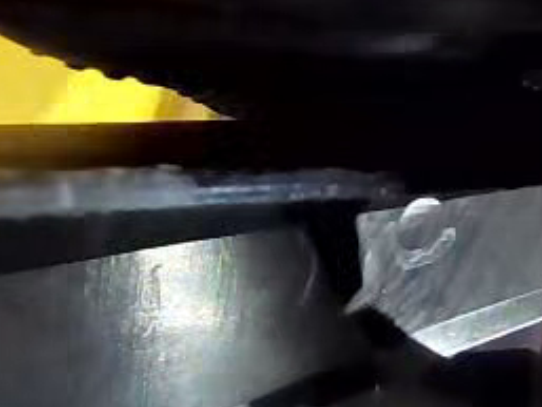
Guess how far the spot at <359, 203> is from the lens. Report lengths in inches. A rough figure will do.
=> 3
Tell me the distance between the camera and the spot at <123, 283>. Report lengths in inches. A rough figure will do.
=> 3
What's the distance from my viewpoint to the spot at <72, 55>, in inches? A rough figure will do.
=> 3
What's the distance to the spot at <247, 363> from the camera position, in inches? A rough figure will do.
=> 3
